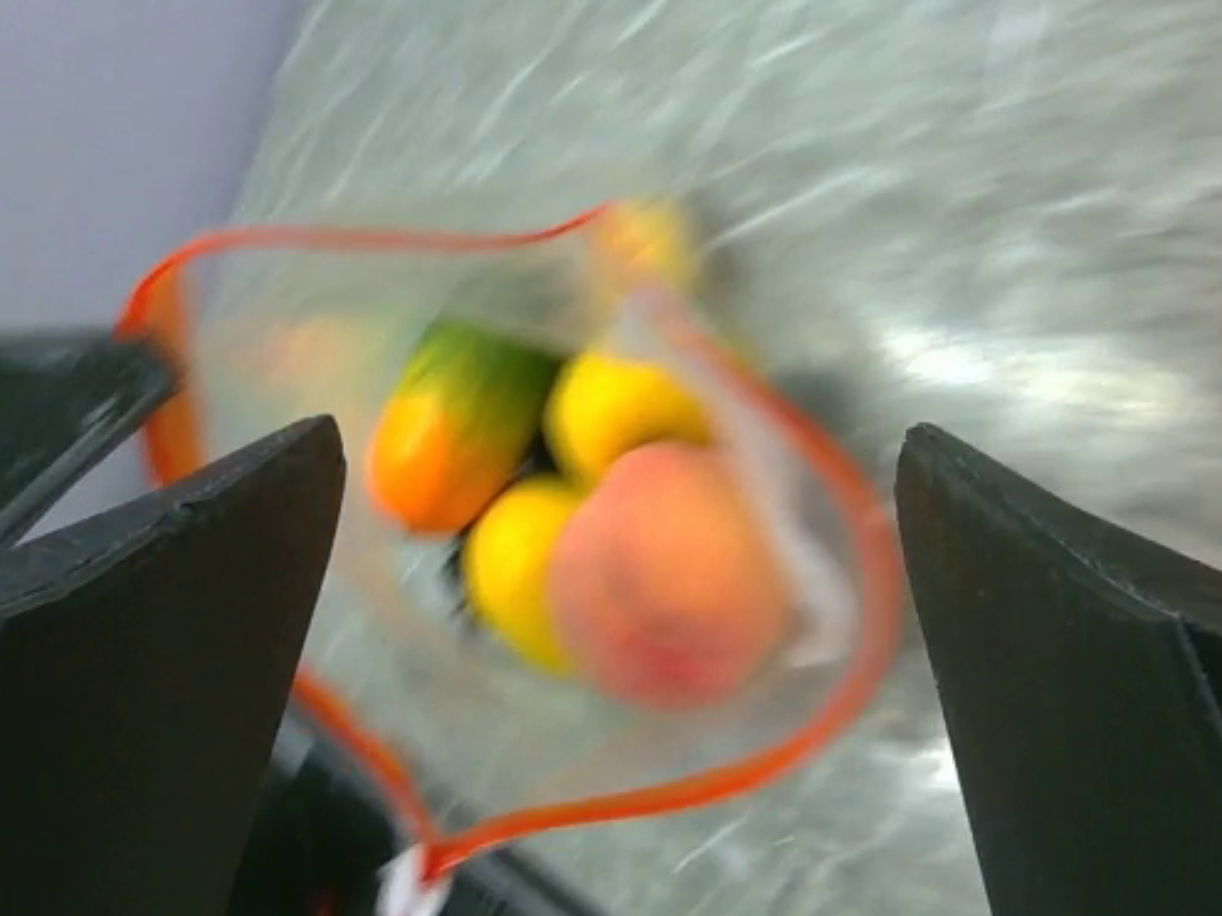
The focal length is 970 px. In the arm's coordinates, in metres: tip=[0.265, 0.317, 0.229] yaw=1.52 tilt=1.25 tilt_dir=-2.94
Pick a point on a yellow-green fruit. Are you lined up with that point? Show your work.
Yellow-green fruit: pixel (514, 537)
Going straight down, the gripper lands at: (1047, 536)
Error right in the picture ≈ -0.162 m
Error up in the picture ≈ 0.003 m
Picture right, in the arm's axes = (cos(yaw), sin(yaw)) = (cos(1.52), sin(1.52)) = (0.051, 0.999)
Picture up, in the arm's axes = (-sin(yaw), cos(yaw)) = (-0.999, 0.051)
Move = error right × picture right + error up × picture up = -0.162 × (0.051, 0.999) + 0.003 × (-0.999, 0.051) = (-0.011, -0.162) m
New position = tip + move = (0.265, 0.317) + (-0.011, -0.162) = (0.254, 0.155) m
Length of the move = √((-0.011)² + (-0.162)²) = 0.162 m
Lined up (within 0.02 m)? 0.162 ≥ 0.02, so no
